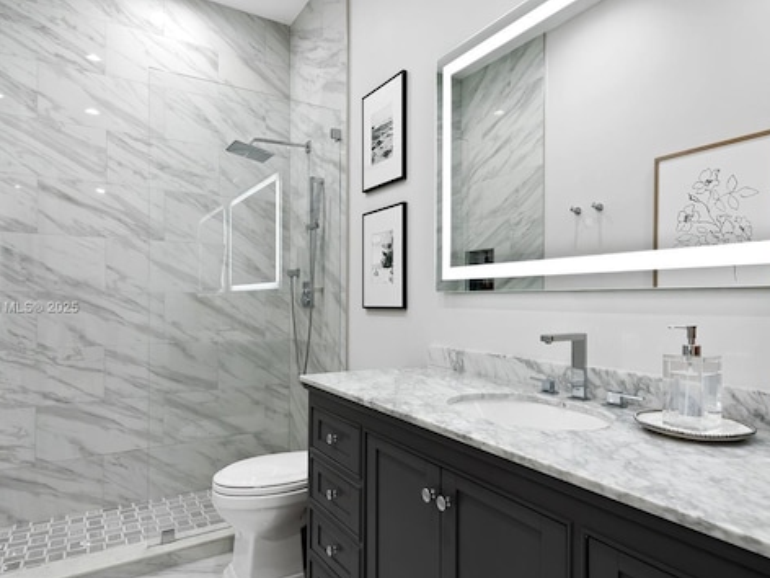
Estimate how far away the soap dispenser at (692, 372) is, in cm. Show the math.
Endpoints: (693, 325), (693, 431)
Physical size ~ 20.5 cm
Size in pixels = 431 - 325 = 106 px
Focal length ~ 520 px
Depth = focal length * physical size / size in pixels = 520 * 20.5 / 106 = 100.6 cm
